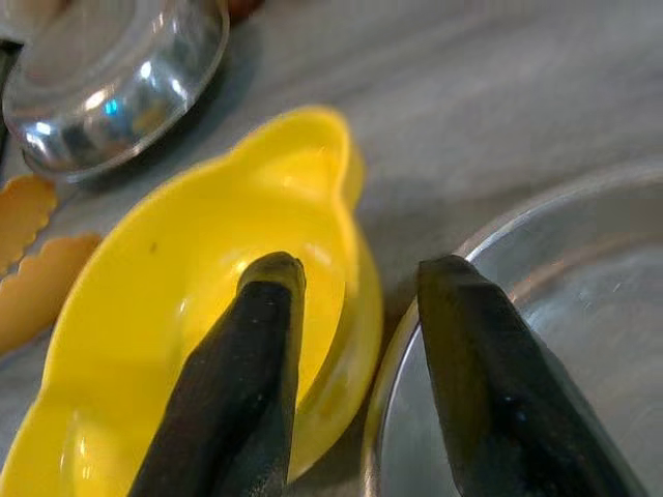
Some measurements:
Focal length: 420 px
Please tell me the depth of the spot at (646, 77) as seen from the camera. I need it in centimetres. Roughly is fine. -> 17 centimetres.
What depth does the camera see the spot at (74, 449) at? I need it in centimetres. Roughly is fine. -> 14 centimetres.
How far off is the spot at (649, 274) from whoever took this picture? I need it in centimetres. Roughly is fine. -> 12 centimetres.
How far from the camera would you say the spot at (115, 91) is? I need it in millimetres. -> 244 millimetres.
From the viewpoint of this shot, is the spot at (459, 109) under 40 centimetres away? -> Yes.
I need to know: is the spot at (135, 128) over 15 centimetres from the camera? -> Yes.
